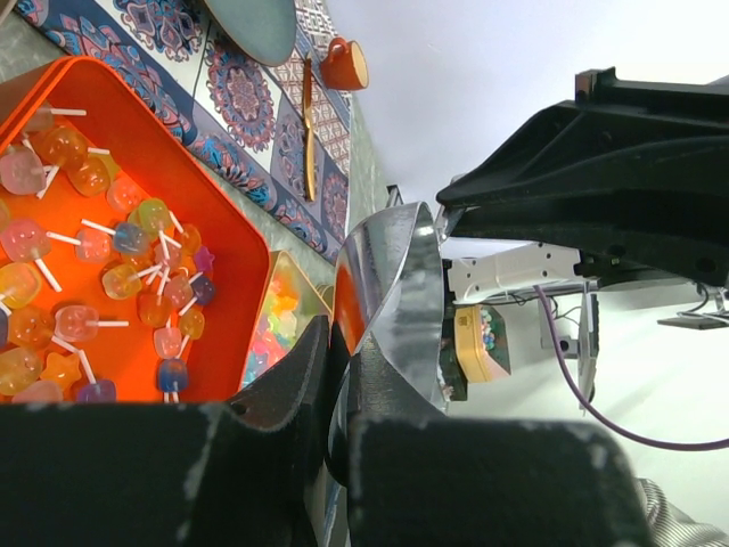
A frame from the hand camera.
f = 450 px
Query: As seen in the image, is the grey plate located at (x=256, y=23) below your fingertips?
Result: No
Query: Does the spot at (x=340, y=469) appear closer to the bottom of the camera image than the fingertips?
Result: Yes
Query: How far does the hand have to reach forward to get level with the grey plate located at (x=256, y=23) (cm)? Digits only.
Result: 41.1
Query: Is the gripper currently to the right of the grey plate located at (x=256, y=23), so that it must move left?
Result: Yes
